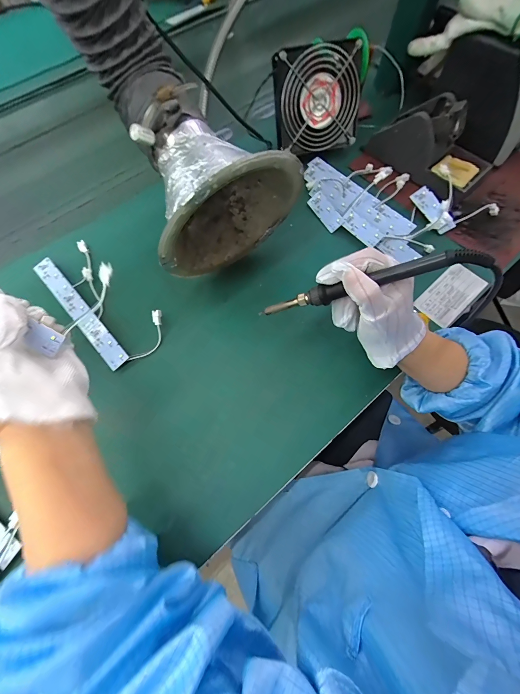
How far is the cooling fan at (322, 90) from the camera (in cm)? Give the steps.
Opposite edges: (316, 43), (316, 154)
Actual size ≈ 16.8 cm
Size in pixels = 154 − 43 = 111 px
Focal length ≈ 280 px
Distance = focal length × actual size ÷ size in pixels = 280 × 16.8 ÷ 111 = 42.4 cm
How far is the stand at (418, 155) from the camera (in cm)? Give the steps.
Opposite edges: (395, 118), (487, 173)
Actual size ≈ 16.5 cm
Size in pixels = √((487 − 395)² + (173 − 118)²) = 107 px
Distance = focal length × actual size ÷ size in pixels = 280 × 16.5 ÷ 107 = 43.2 cm
